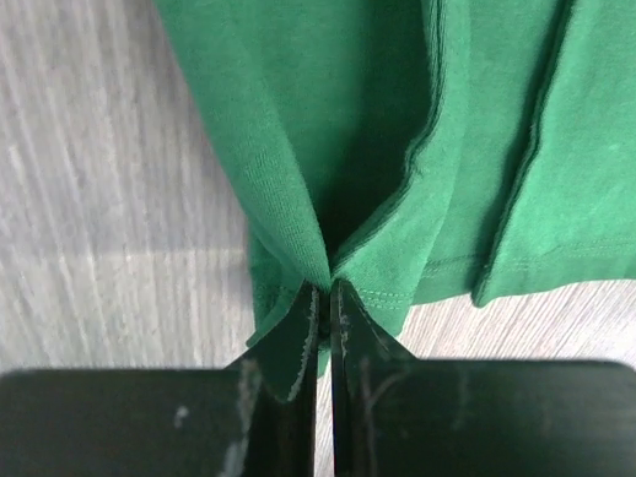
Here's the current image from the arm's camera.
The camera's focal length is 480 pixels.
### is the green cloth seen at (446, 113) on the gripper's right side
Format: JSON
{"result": true}

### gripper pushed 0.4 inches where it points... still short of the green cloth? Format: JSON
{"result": true}

